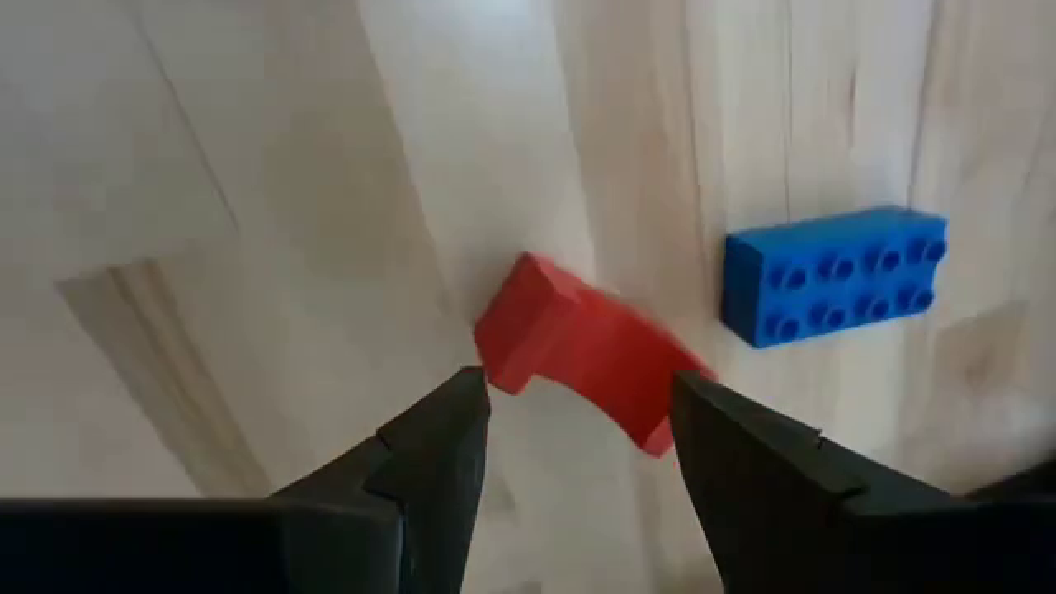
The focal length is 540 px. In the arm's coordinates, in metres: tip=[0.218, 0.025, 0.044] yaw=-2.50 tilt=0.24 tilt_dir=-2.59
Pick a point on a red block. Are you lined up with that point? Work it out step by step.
Red block: at (581, 357)
Where the gripper would land: (552, 333)
Gap right in the image ≈ 0.009 m
Gap up in the image ≈ -0.009 m
Image right, in the arm's axes = (cos(yaw), sin(yaw)) = (cos(-2.50), sin(-2.50)) = (-0.801, -0.598)
Image up, in the arm's axes = (-sin(yaw), cos(yaw)) = (0.598, -0.801)
Move = gap right * image right + gap up * image up = 0.009 * (-0.801, -0.598) + (-0.009) * (0.598, -0.801) = (-0.013, 0.002) m
Goal = tip + move = (0.218, 0.025) + (-0.013, 0.002) = (0.205, 0.027) m
Length of the move = sqrt((-0.013)^2 + 0.002^2) = 0.013 m
Lined up (within 0.02 m)? 0.013 < 0.02, so yes
